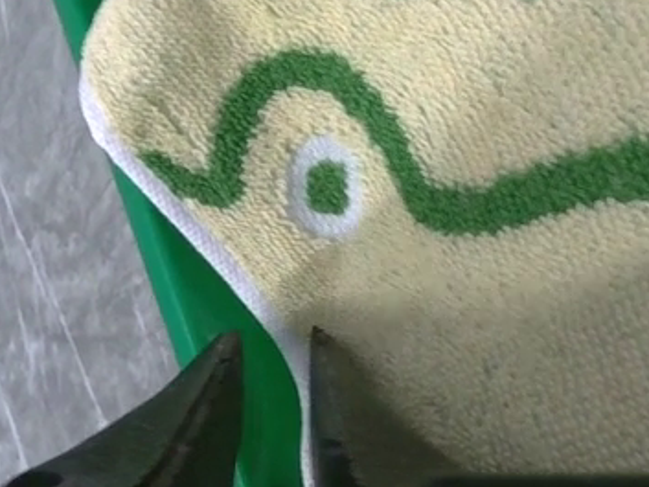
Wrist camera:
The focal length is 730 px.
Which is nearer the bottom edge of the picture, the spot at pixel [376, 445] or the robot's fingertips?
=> the spot at pixel [376, 445]
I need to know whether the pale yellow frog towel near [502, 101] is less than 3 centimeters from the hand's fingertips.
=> no
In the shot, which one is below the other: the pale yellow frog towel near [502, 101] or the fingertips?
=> the fingertips
